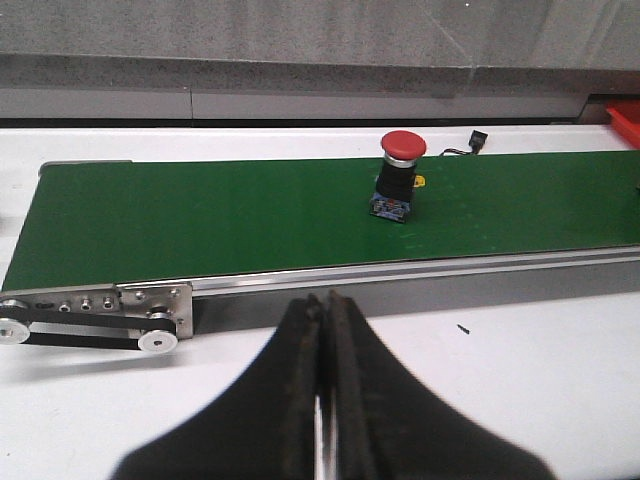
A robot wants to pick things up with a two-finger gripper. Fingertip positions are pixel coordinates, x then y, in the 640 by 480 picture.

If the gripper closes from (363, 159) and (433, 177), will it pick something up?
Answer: Yes

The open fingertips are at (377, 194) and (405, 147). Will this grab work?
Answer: Yes

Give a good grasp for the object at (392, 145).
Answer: [[364, 163], [430, 179]]

